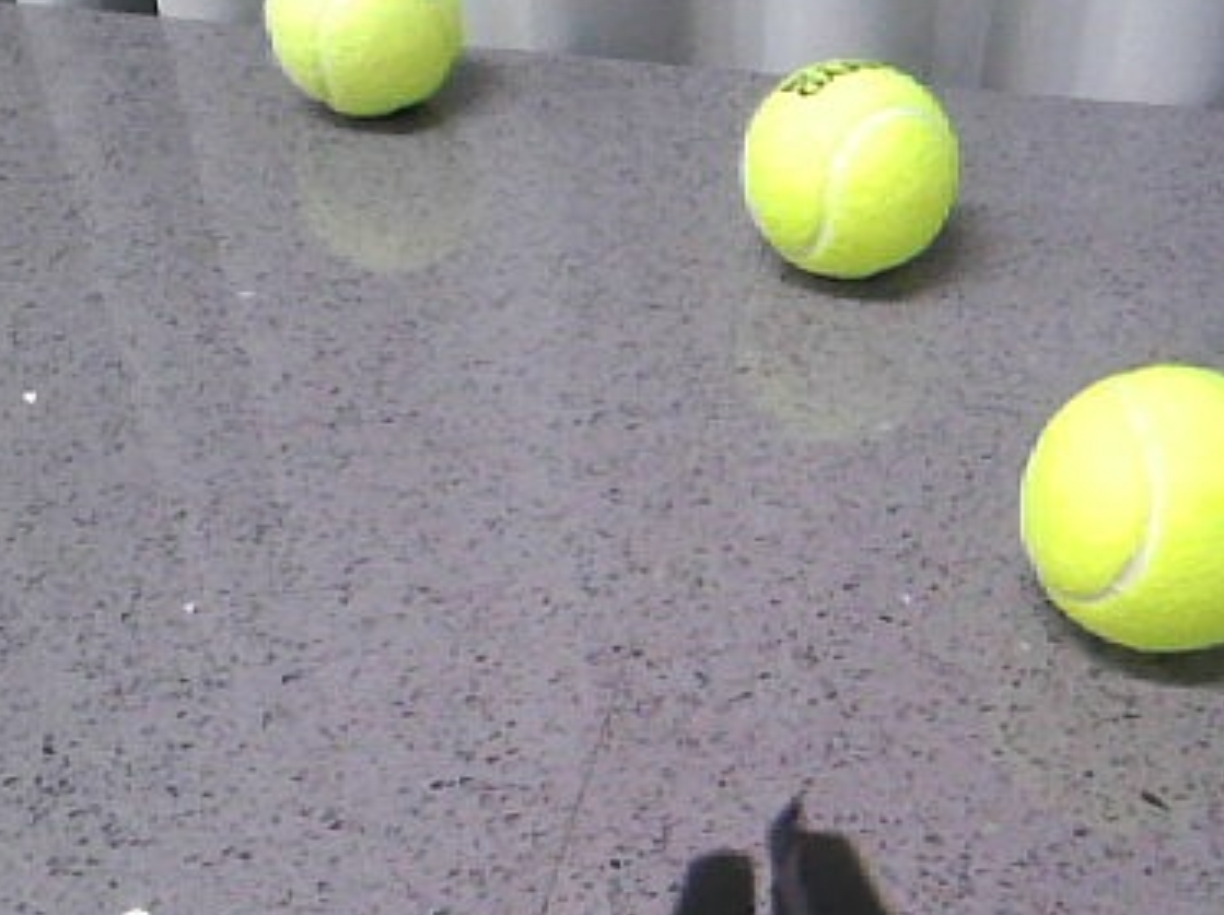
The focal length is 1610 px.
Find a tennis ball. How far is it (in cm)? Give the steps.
Position in the image: (1166, 509)
Edges: (1171, 365), (1171, 650)
Apparent span = 650 - 365 = 285 px
True span ~ 6.5 cm
Depth = focal length * true span / apparent span = 1610 * 6.5 / 285 = 36.7 cm
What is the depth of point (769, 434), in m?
0.456
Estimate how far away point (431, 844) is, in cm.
33.9
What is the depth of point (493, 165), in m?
0.581
